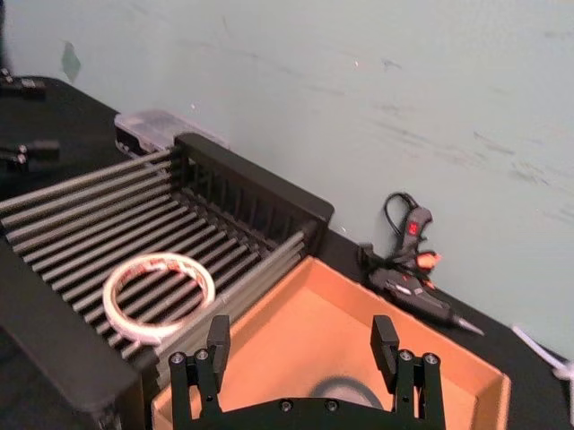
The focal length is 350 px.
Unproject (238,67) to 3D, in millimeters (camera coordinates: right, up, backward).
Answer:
(-67, 202, -464)

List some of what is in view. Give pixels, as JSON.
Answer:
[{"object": "roll", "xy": [341, 393]}]

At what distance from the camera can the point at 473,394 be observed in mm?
312

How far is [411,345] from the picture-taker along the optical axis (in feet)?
1.086

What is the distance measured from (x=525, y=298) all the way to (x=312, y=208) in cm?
24.3

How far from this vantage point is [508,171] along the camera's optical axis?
12.92 inches

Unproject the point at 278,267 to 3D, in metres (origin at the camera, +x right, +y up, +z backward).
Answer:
(-0.010, -0.042, -0.313)

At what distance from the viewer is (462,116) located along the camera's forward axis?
13.11 inches

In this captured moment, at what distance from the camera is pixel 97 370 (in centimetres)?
18.3

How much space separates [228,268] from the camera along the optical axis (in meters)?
0.378

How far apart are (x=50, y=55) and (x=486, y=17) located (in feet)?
2.658

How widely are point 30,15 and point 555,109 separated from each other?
91.6 cm

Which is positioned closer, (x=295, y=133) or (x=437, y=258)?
(x=437, y=258)

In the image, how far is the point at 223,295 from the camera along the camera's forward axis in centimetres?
25.2

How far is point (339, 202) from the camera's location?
0.454 meters

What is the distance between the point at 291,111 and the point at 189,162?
145mm

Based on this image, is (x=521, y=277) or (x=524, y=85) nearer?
(x=524, y=85)

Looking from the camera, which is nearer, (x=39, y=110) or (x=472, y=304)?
(x=472, y=304)
